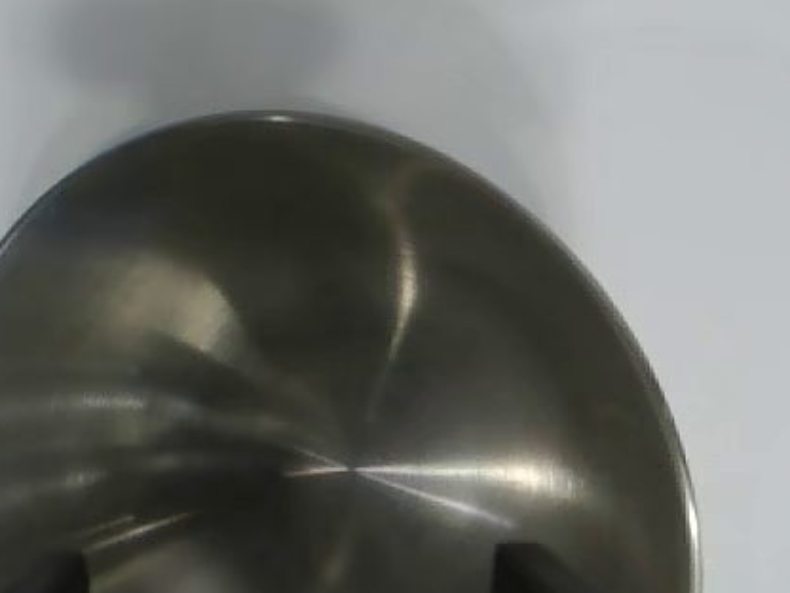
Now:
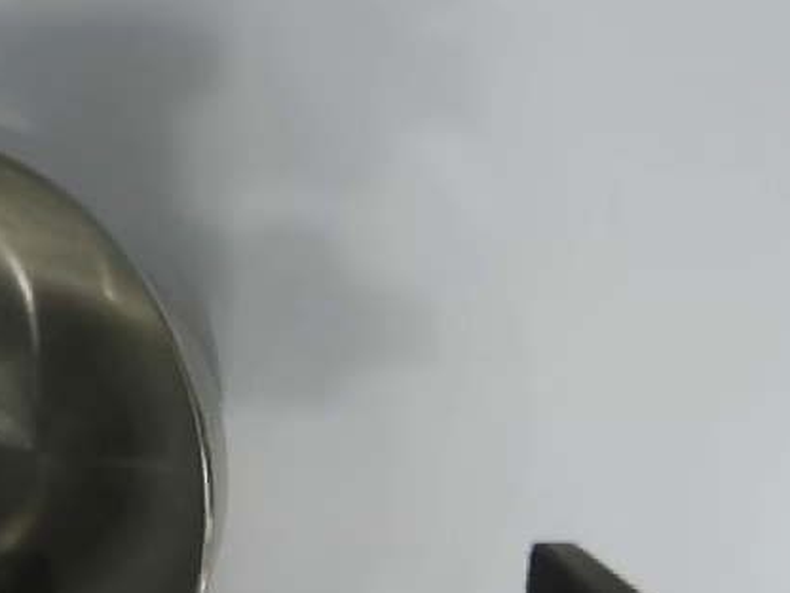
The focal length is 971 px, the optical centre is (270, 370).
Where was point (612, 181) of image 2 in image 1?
[642, 154]
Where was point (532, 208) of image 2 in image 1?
[557, 190]
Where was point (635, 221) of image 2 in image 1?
[670, 195]
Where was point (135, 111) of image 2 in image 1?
[147, 125]
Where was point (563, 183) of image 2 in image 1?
[588, 161]
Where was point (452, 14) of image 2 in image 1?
out of view
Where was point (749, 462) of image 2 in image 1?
out of view
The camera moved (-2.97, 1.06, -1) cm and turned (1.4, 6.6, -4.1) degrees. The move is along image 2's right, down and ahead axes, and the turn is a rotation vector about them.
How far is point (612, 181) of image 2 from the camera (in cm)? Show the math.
Match in image 1: (642, 154)
Lens distortion: small
Without the rotation = (642, 154) rotated by (-1.4, -6.6, 4.1) degrees = (530, 208)
Parallax in x = 530 - 612 = -82 px
Pixels from centre = 530 - 270 = 260 px
Depth = (focal length * move right - pixels from centre * move ahead) / parallax = (971 * (-2.97) - 260 * (-1)) / (-82) = (-2883.87 - (-260)) / (-82) = -2623.87 / (-82) = 32.0 cm
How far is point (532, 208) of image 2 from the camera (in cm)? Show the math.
Match in image 1: (557, 190)
Lens distortion: small
Without the rotation = (557, 190) rotated by (-1.4, -6.6, 4.1) degrees = (449, 235)
Parallax in x = 449 - 532 = -83 px
Pixels from centre = 449 - 270 = 179 px
Depth = (focal length * move right - pixels from centre * move ahead) / parallax = (971 * (-2.97) - 179 * (-1)) / (-83) = (-2883.87 - (-179)) / (-83) = -2704.87 / (-83) = 32.6 cm
